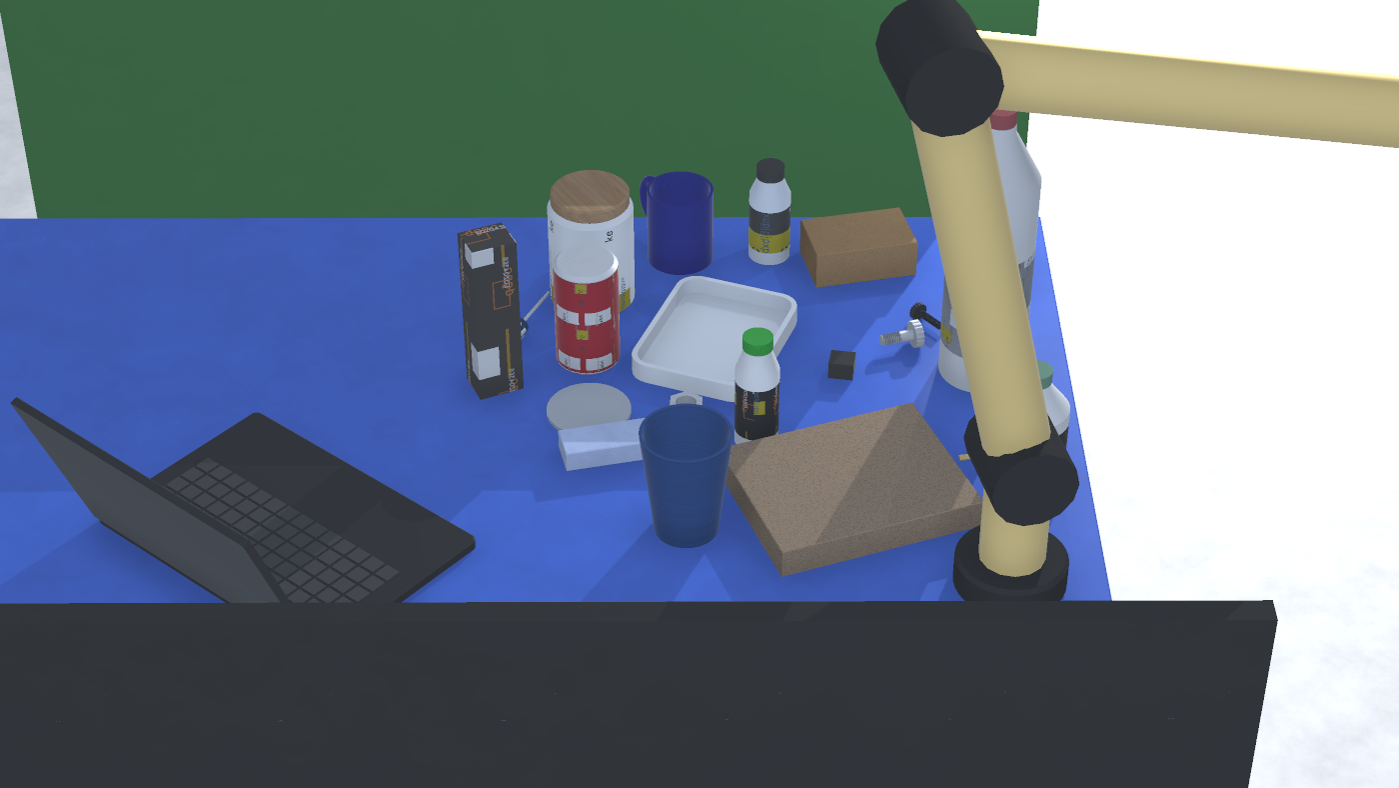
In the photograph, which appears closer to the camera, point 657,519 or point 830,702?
point 830,702

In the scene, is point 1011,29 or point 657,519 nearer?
point 657,519

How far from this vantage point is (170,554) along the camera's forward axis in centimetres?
246.9

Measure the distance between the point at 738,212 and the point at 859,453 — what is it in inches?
27.75

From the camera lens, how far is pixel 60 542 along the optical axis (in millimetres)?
2541

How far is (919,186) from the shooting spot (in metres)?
3.216

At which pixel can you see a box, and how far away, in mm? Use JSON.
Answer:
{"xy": [858, 247], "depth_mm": 2856}

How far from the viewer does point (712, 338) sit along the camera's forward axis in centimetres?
279.3

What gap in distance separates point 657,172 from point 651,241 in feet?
1.090

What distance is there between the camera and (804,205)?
323.2 centimetres

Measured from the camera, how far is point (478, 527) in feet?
8.393

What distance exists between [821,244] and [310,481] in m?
0.622

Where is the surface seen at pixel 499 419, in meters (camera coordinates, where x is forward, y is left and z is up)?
(2.690, 0.201, -0.026)

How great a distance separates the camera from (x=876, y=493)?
8.367ft

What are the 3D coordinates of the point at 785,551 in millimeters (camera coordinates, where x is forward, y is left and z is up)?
(2484, -80, -146)

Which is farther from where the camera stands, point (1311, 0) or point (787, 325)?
point (1311, 0)

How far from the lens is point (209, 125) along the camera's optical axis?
10.367ft

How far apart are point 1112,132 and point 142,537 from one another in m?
2.532
